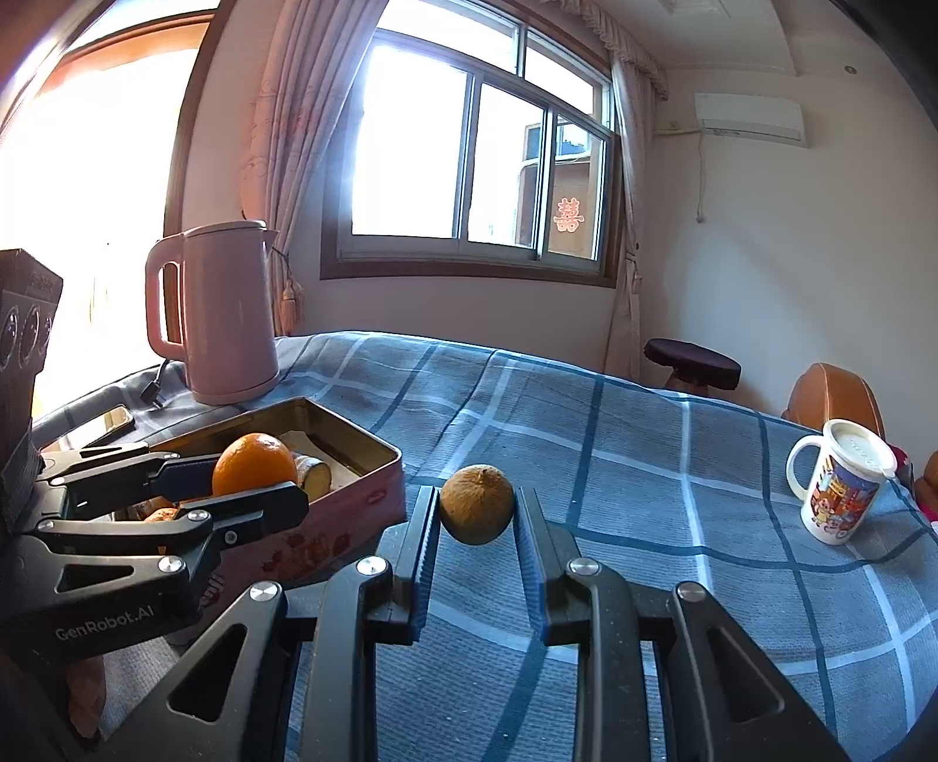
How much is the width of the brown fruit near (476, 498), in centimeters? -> 2.3 cm
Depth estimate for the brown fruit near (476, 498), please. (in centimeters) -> 10.6 cm
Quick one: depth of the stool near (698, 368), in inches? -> 64.1 in
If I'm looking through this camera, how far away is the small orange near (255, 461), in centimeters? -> 12.0 cm
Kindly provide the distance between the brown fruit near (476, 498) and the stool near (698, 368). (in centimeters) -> 194.3 cm
